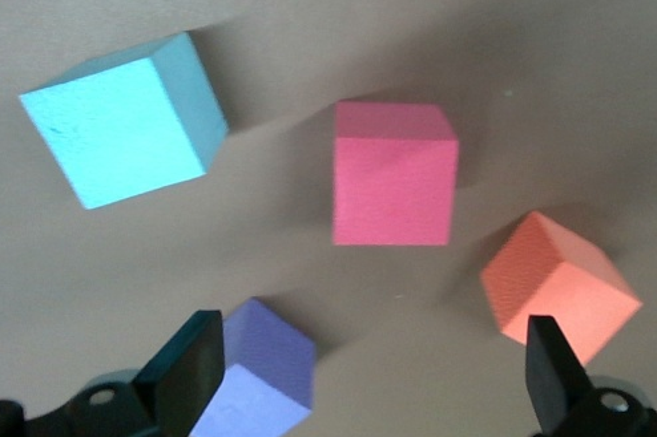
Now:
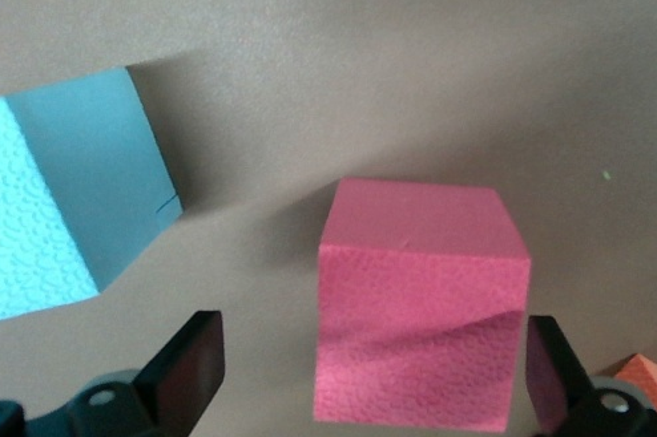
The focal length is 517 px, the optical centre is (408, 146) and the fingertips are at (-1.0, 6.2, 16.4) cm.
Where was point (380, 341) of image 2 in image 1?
[371, 192]
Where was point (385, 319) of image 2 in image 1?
[374, 179]
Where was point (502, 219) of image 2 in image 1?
[442, 122]
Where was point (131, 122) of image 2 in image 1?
[195, 70]
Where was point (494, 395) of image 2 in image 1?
[439, 222]
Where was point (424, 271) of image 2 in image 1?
[397, 150]
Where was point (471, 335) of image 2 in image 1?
[425, 186]
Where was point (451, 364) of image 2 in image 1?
[414, 204]
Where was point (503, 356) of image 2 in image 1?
[444, 199]
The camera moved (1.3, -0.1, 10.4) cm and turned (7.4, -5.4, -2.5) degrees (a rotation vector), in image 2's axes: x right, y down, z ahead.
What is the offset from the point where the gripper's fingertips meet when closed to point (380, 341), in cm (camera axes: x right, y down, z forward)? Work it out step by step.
Same point in image 1: (371, 192)
Lens distortion: small
Corrected for the turn = (371, 192) rotated by (-7.4, 5.4, 2.5) degrees = (416, 260)
Shift in y = 260 - 341 = -81 px
Pixels from centre = 260 - 146 = 114 px
Depth = (focal length * move down - pixels from centre * move ahead) / shift = (517 * (-0.1) - 114 * 10.4) / (-81) = (-51.7 - 1185.6) / (-81) = -1237.3 / (-81) = 15.3 cm
Right of the camera = (x - centre x) * depth / focal length = (380 - 408) * 15.3 / 517 = -0.8 cm
Down from the camera = (y - centre y) * depth / focal length = (341 - 146) * 15.3 / 517 = 5.8 cm
From the fingertips = (right, down, depth) - fingertips = (-0.8, 5.8, 15.3) - (-1.0, 6.2, 16.4) = (0.2, -0.4, -1.1) cm
Would closing now pinch that exact spot? yes
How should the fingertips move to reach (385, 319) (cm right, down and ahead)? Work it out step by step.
Same point in image 1: (374, 179)
Lens distortion: small
Corrected for the turn = (374, 179) rotated by (-7.4, 5.4, 2.5) degrees = (420, 246)
Shift in y = 246 - 319 = -73 px
Pixels from centre = 246 - 146 = 100 px
Depth = (focal length * move down - pixels from centre * move ahead) / shift = (517 * (-0.1) - 100 * 10.4) / (-73) = (-51.7 - 1040) / (-73) = -1091.7 / (-73) = 15.0 cm
Right of the camera = (x - centre x) * depth / focal length = (385 - 408) * 15.0 / 517 = -0.7 cm
Down from the camera = (y - centre y) * depth / focal length = (319 - 146) * 15.0 / 517 = 5.0 cm
From the fingertips = (right, down, depth) - fingertips = (-0.7, 5.0, 15.0) - (-1.0, 6.2, 16.4) = (0.3, -1.2, -1.4) cm
Would closing now pinch that exact spot? maybe
